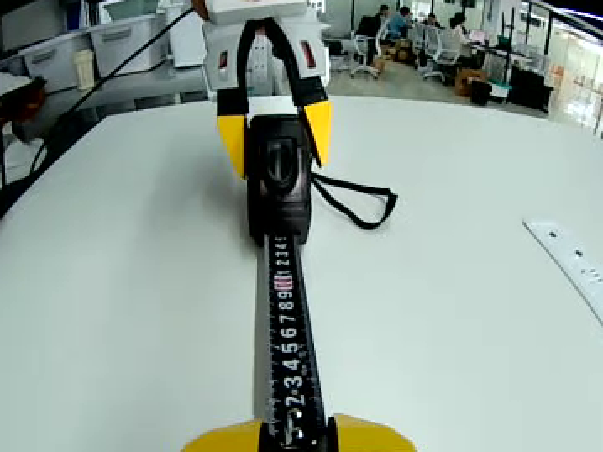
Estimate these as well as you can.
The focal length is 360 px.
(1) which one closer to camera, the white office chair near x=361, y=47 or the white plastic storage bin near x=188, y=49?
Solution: The white plastic storage bin.
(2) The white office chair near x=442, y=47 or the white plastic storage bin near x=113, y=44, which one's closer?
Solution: The white plastic storage bin.
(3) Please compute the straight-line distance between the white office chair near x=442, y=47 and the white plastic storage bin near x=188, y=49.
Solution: 4334 mm.
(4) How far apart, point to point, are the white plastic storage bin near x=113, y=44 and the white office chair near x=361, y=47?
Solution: 4040 mm.
